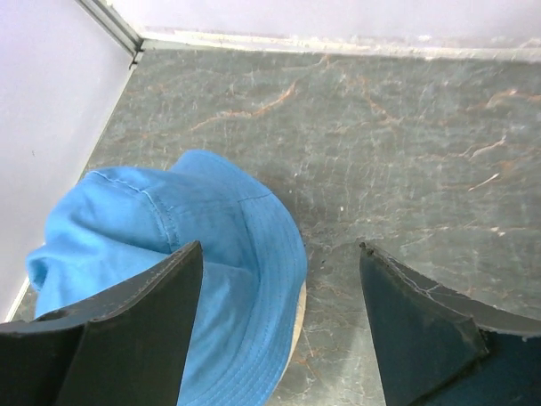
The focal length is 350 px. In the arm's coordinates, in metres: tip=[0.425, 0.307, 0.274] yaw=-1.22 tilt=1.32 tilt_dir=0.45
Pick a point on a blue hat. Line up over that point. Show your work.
Blue hat: at (125, 217)
Going straight down, the gripper lands at: (362, 320)
Error right in the picture ≈ -0.105 m
Error up in the picture ≈ 0.038 m
Picture right, in the arm's axes = (cos(yaw), sin(yaw)) = (cos(-1.22), sin(-1.22)) = (0.344, -0.939)
Picture up, in the arm's axes = (-sin(yaw), cos(yaw)) = (0.939, 0.344)
Move = error right × picture right + error up × picture up = -0.105 × (0.344, -0.939) + 0.038 × (0.939, 0.344) = (0.000, 0.112) m
Goal = tip + move = (0.425, 0.307) + (0.000, 0.112) = (0.425, 0.419) m
Distance to move = √(0.000² + 0.112²) = 0.112 m
Lined up already (within 0.02 m)? 0.112 ≥ 0.02, so no
